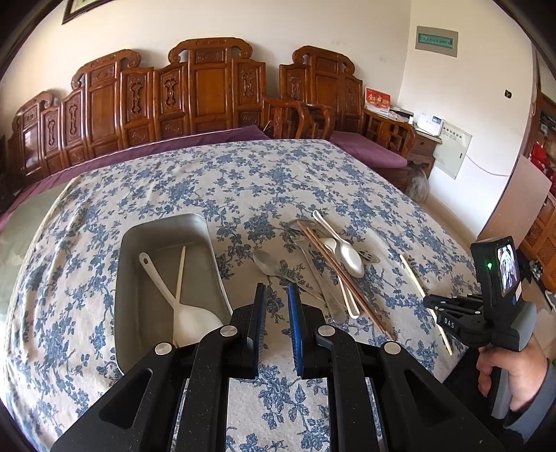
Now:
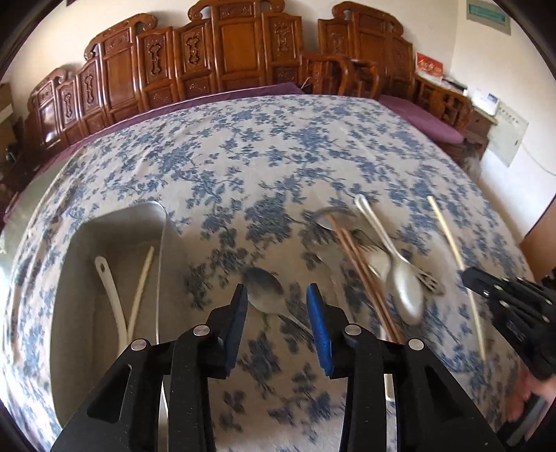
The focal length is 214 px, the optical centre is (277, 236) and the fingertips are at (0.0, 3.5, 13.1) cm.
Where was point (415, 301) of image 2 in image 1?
[358, 263]
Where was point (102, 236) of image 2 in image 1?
[147, 238]
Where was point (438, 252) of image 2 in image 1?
[372, 240]
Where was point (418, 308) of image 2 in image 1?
[360, 268]
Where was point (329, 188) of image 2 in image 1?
[295, 208]
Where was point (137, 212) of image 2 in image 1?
[178, 221]
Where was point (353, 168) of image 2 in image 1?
[310, 194]
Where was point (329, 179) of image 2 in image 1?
[294, 203]
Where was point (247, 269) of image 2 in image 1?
[252, 254]
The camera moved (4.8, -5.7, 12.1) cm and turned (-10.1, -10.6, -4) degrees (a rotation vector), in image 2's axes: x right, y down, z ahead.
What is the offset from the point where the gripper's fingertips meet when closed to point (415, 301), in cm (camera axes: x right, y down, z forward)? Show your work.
In image 1: (358, 263)
Lens distortion: too large to triangulate
Estimated depth: about 15.0 cm
Right of the camera: about 11.9 cm
Down from the camera: about 5.5 cm
From the fingertips = (right, down, depth) - fingertips = (11.9, 5.5, 15.0) - (0.0, 3.5, 13.1) = (11.9, 2.0, 1.9) cm
Is that point where the fingertips would close? no
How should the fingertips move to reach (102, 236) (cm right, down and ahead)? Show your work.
In image 1: (147, 238)
Lens distortion: too large to triangulate
Estimated depth: about 16.9 cm
Right of the camera: about -18.4 cm
Down from the camera: about -0.1 cm
From the fingertips = (right, down, depth) - fingertips = (-18.4, -0.1, 16.9) - (0.0, 3.5, 13.1) = (-18.4, -3.6, 3.8) cm
Is that point where the fingertips would close? no
